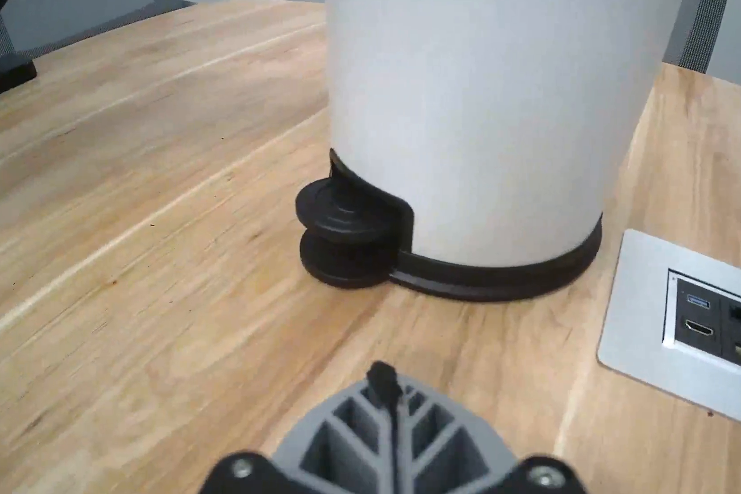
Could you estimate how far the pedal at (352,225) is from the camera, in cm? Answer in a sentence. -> The camera sees the pedal at (352,225) at a depth of 20.8 cm.
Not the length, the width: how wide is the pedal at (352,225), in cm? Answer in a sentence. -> A grasp on the pedal at (352,225) requires a jaw opening of about 6.4 cm.
